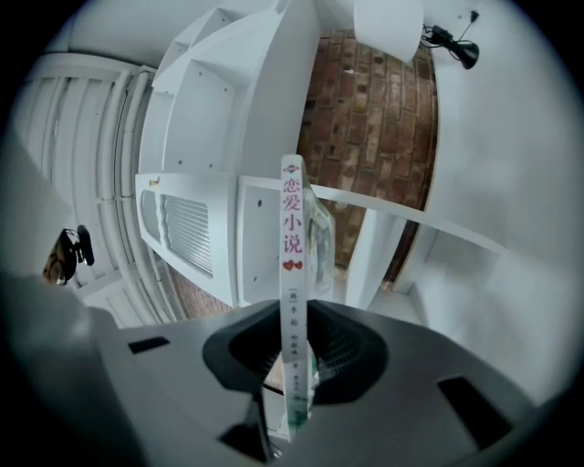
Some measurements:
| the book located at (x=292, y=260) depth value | 3.5 inches |
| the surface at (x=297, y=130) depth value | 14.3 inches |
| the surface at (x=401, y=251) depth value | 16.8 inches |
